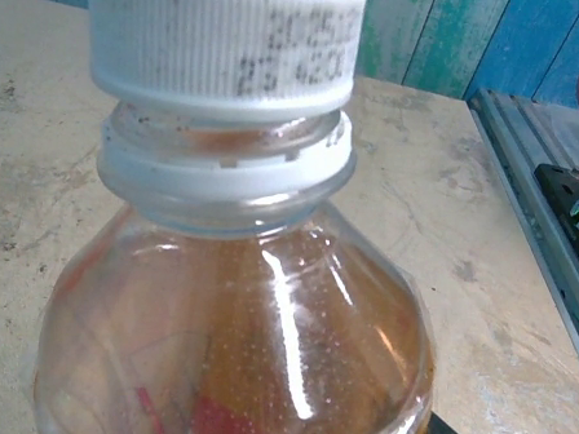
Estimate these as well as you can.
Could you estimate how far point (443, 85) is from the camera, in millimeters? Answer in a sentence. Seen from the camera, point (443, 85) lies at a depth of 677 millimeters.
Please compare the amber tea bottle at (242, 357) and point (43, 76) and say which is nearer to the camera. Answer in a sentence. In the comparison between the amber tea bottle at (242, 357) and point (43, 76), the closer to the camera is the amber tea bottle at (242, 357).
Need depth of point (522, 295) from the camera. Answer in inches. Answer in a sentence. Seen from the camera, point (522, 295) lies at a depth of 13.4 inches.
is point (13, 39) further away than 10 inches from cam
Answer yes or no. yes
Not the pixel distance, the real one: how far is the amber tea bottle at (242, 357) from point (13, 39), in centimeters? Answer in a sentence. Measured in 3D, the distance from the amber tea bottle at (242, 357) to point (13, 39) is 53.7 centimeters.
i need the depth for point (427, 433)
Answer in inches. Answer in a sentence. In this image, the depth of point (427, 433) is roughly 2.8 inches.
